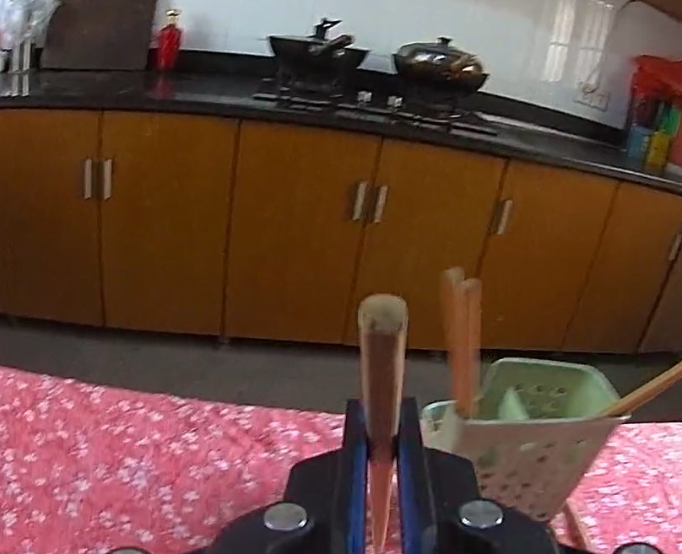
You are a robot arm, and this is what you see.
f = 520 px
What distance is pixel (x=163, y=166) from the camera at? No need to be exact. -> Approximately 1.3 meters
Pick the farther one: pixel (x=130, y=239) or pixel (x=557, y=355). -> Pixel (x=557, y=355)
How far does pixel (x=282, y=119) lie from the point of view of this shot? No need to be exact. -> Approximately 1.3 meters
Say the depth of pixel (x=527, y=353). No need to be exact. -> Approximately 1.8 meters
